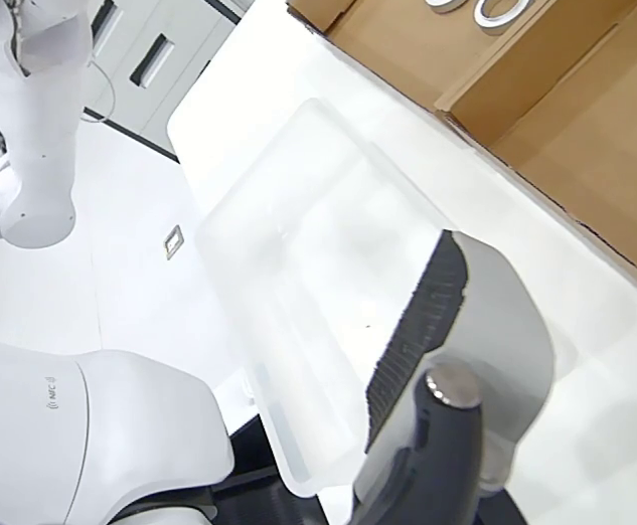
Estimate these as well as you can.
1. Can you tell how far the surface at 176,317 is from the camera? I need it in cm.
183.0 cm.
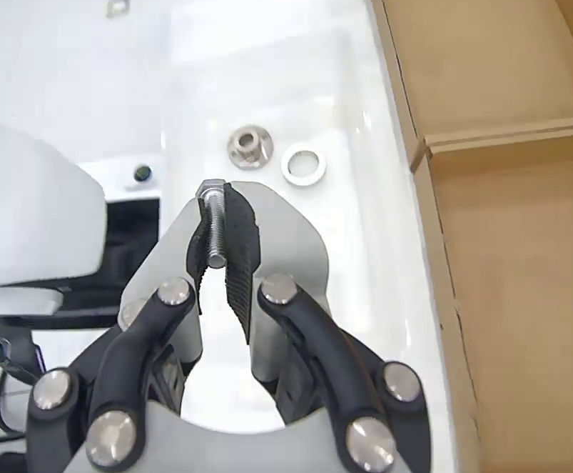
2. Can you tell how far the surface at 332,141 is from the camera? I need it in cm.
39.8 cm.
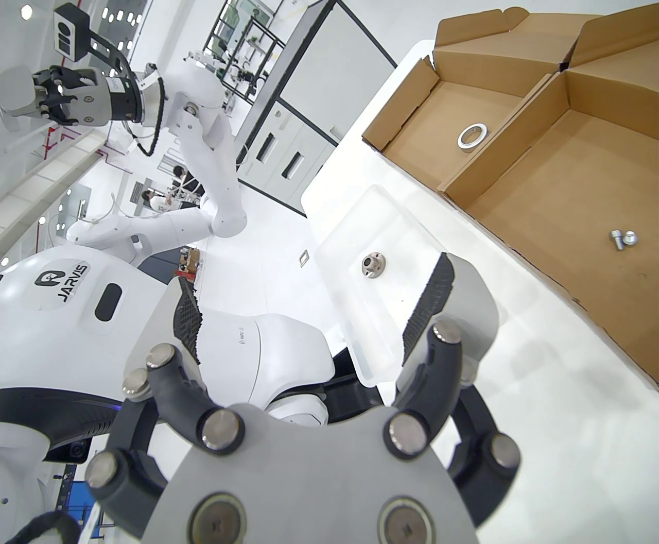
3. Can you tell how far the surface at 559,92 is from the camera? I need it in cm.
29.5 cm.
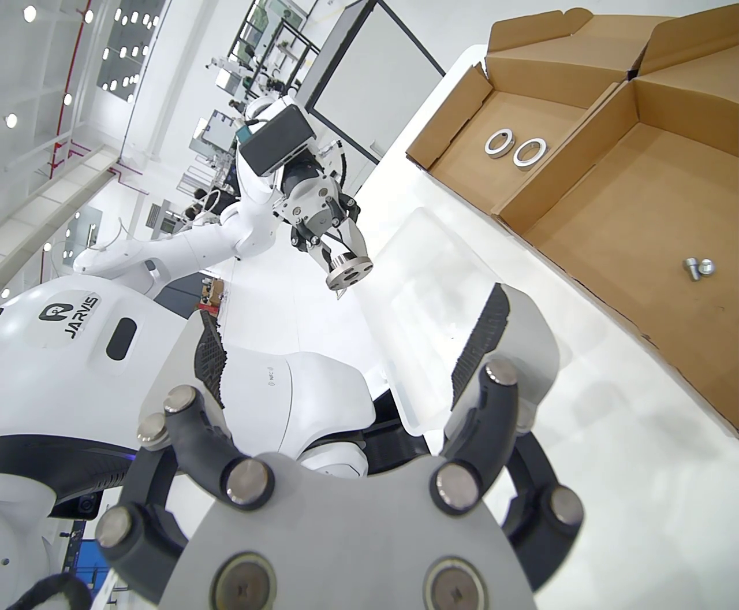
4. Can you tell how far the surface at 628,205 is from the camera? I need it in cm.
29.8 cm.
